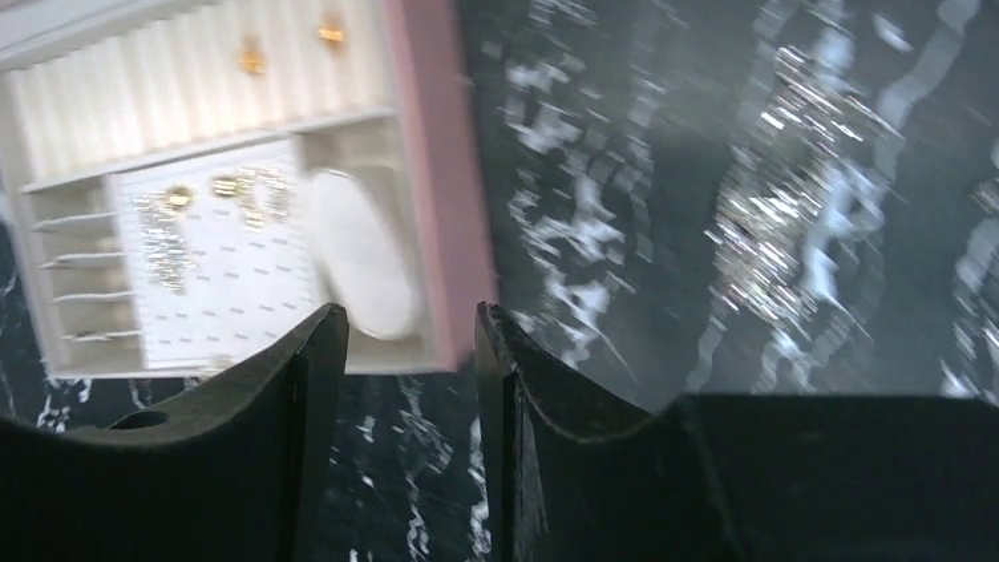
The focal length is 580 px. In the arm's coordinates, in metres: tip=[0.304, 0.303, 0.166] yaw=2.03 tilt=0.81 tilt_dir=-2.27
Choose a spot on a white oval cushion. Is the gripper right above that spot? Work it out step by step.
White oval cushion: pixel (351, 223)
Going straight down, the gripper lands at: (532, 242)
Error right in the image ~ -0.053 m
Error up in the image ~ 0.016 m
Image right, in the arm's axes = (cos(yaw), sin(yaw)) = (cos(2.03), sin(2.03)) = (-0.443, 0.896)
Image up, in the arm's axes = (-sin(yaw), cos(yaw)) = (-0.896, -0.443)
Move = error right * image right + error up * image up = -0.053 * (-0.443, 0.896) + 0.016 * (-0.896, -0.443) = (0.009, -0.055) m
Goal = tip + move = (0.304, 0.303) + (0.009, -0.055) = (0.313, 0.248) m
Length of the move = sqrt(0.009**2 + (-0.055)**2) = 0.056 m
Lined up (within 0.02 m)? 0.056 >= 0.02, so no
